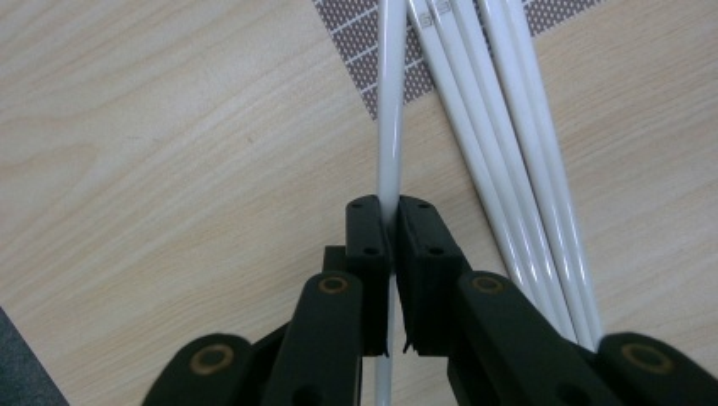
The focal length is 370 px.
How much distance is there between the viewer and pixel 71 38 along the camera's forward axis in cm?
14.9

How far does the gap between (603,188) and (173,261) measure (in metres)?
0.18

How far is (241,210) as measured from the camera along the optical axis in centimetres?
15.7

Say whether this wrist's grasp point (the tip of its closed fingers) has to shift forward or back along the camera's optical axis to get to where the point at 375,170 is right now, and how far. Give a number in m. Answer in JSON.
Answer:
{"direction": "forward", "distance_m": 0.039}

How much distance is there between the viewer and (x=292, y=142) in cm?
15.1

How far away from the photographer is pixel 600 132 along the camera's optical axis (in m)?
0.14

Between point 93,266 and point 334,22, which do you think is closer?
point 334,22

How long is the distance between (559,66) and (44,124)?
8.40 inches

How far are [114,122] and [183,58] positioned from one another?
0.04 metres

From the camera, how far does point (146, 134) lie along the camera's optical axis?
15.4cm

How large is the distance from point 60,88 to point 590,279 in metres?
0.23

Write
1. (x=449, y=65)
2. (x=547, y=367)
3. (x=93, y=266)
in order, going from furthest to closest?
(x=93, y=266)
(x=449, y=65)
(x=547, y=367)

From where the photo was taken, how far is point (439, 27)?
13.5cm

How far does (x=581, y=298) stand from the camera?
152mm

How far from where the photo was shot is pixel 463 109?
0.14 meters

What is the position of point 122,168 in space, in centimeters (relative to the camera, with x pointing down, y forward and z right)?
(-1.5, 15.7, -10.1)

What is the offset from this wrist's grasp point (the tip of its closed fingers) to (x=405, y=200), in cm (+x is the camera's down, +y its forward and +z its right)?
(-0.7, -0.7, 0.3)

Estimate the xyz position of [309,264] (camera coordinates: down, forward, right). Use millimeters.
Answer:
(27, 160, -21)

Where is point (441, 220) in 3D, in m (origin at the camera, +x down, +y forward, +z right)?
(0.005, 0.091, 0.021)

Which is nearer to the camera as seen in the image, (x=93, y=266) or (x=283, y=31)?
(x=283, y=31)

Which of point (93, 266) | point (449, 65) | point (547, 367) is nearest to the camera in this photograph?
point (547, 367)

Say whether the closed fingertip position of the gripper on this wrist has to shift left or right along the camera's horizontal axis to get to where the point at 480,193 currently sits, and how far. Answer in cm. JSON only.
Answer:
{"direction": "right", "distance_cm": 3.9}

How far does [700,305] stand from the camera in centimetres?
15.3

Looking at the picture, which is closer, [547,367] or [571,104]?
[547,367]

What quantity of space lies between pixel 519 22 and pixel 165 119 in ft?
0.47

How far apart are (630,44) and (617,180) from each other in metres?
0.05

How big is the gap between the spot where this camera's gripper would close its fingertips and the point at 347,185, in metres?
0.04
